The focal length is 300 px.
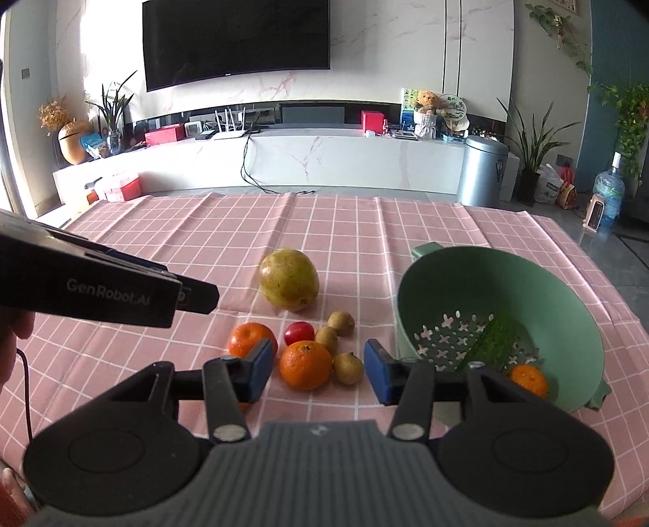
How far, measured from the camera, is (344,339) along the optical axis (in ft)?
0.958

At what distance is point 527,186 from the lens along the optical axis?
5.199 feet

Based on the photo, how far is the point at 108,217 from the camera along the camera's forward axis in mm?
548

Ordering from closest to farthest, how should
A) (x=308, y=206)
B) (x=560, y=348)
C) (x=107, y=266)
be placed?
1. (x=107, y=266)
2. (x=560, y=348)
3. (x=308, y=206)

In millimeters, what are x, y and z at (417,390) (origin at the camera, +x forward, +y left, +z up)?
(75, -26, -32)

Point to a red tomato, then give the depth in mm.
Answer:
(299, 332), 273 mm

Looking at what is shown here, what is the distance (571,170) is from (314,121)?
1947 millimetres

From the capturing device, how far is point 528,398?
0.062 meters

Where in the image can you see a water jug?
[608, 195]

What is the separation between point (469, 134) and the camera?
5.280 ft

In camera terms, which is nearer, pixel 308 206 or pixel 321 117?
pixel 308 206

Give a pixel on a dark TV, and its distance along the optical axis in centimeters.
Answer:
(235, 41), 133.1 centimeters

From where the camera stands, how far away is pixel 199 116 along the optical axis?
1.705m

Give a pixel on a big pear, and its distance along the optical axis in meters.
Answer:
(288, 279), 0.291 meters

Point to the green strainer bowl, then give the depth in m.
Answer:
[527, 284], 0.264 m

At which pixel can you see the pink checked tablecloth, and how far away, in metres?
[162,226], 0.498 metres

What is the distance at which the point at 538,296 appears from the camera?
0.838 ft

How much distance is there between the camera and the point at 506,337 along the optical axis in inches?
9.45

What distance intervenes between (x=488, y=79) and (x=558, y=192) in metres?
0.934

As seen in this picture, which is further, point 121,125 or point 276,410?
point 121,125

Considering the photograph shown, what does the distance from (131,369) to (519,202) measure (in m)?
2.121

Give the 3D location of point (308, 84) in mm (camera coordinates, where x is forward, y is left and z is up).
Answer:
(1575, 73, 1135)

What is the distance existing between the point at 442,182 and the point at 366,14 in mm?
1128
